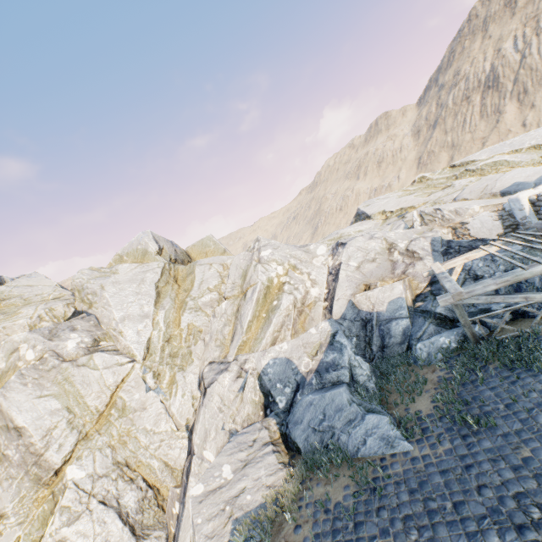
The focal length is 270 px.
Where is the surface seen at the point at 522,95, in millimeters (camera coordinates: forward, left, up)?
(46188, -42796, 29950)

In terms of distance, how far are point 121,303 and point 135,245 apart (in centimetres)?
580

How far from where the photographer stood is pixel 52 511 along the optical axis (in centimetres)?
1273

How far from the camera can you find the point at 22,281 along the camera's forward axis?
2175 centimetres

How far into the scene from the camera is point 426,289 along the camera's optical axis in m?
12.3

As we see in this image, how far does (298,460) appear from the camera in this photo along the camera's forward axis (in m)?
8.22

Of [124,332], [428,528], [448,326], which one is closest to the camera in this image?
[428,528]

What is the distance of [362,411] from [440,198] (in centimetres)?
1806

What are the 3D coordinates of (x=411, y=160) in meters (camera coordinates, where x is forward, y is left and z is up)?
(72.00, -37.24, 29.36)

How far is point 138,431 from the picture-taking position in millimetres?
13992

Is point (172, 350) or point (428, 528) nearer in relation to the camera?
point (428, 528)

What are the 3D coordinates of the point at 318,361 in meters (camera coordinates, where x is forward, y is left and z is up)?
(10.85, -1.92, -3.61)

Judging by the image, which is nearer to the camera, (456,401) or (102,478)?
(456,401)

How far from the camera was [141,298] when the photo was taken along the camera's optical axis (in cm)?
1777

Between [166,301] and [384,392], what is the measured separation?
14256 millimetres

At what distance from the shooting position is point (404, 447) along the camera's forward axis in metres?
6.79

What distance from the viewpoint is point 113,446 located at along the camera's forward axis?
13727mm

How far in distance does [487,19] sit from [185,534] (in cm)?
10446

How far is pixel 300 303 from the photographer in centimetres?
1415

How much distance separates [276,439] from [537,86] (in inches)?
2595

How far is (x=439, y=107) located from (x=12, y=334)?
93.1 m

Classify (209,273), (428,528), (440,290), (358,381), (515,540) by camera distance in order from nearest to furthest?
(515,540) → (428,528) → (358,381) → (440,290) → (209,273)

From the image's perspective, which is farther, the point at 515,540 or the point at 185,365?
the point at 185,365
